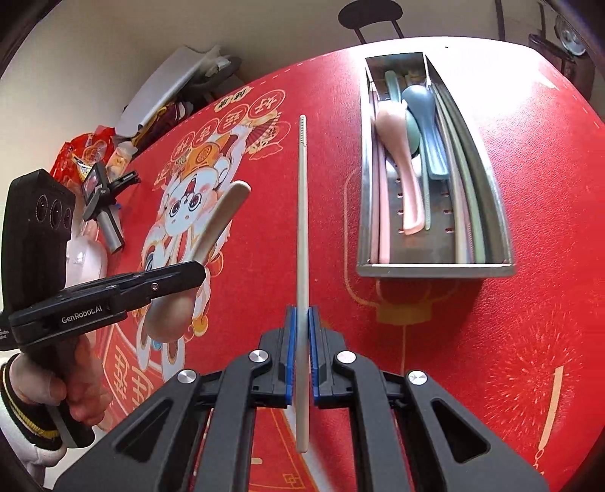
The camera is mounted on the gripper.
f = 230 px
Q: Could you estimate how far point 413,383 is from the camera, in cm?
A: Maybe 6.3 centimetres.
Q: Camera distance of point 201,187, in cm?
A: 31.5 centimetres.
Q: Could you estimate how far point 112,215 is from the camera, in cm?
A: That's 38.4 centimetres.
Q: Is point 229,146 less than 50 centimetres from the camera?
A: yes
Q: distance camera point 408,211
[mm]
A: Roughly 160 millimetres from the viewpoint.
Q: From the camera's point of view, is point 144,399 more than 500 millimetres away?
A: no
